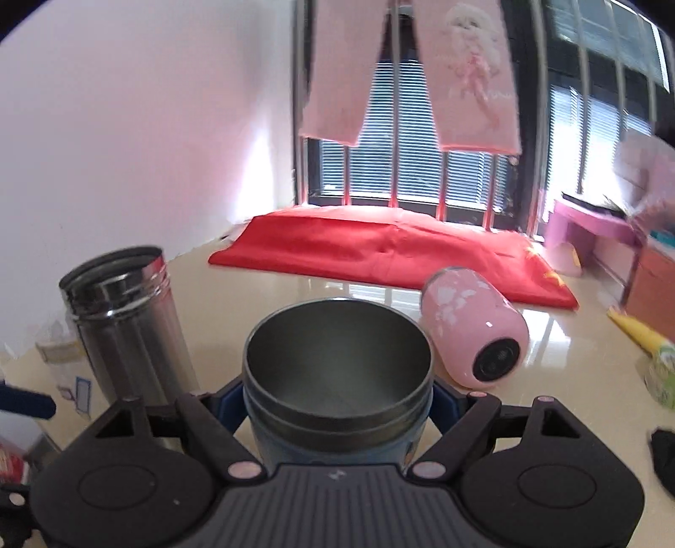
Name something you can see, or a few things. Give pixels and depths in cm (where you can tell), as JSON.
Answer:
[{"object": "pink cup", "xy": [475, 333], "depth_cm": 22.9}, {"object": "yellow packet", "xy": [641, 337]}]

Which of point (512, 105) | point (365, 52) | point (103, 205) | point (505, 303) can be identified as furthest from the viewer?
point (365, 52)

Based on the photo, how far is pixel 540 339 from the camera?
1.082ft

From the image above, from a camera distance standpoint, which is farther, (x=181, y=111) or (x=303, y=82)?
(x=303, y=82)

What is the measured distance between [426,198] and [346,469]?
0.862 meters

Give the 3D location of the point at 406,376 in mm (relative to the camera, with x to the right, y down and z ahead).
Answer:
(29, 32, 131)

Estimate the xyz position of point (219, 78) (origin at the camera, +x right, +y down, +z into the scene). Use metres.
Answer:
(-0.294, -0.546, 0.578)

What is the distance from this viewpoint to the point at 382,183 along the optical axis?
0.830 meters

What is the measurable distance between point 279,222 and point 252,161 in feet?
1.040

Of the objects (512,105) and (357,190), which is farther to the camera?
(357,190)

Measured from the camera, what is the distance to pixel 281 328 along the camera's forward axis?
0.441 feet

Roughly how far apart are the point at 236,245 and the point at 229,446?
0.596m

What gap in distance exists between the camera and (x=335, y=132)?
66.6 cm

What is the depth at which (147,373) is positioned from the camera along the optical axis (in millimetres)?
136

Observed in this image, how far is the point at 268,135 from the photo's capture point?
2.810 feet

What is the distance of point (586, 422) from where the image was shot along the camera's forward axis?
0.679ft

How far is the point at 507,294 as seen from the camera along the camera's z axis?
0.423 m

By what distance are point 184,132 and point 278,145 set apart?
40.5 centimetres
